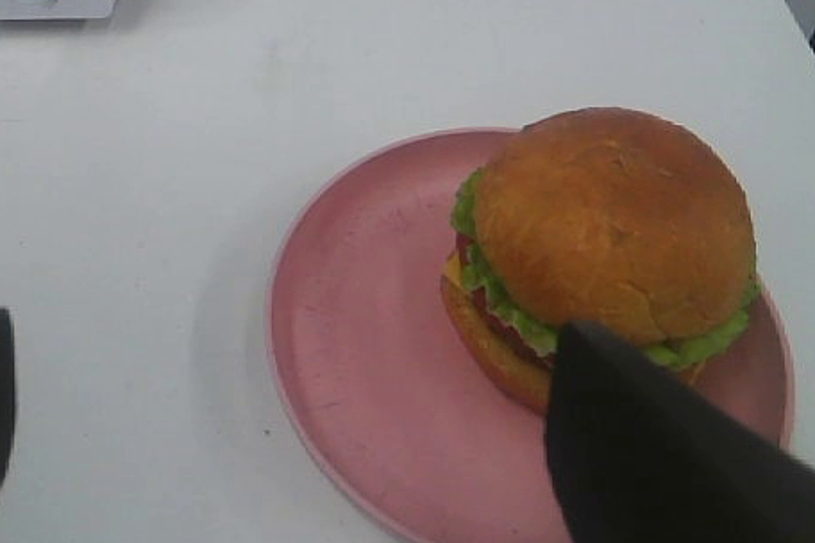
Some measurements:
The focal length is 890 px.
### how far from the pink round plate seen at (374, 340) are the gripper tips right now
A. 0.046 meters
B. 0.273 meters
C. 0.151 meters
D. 0.084 meters
B. 0.273 meters

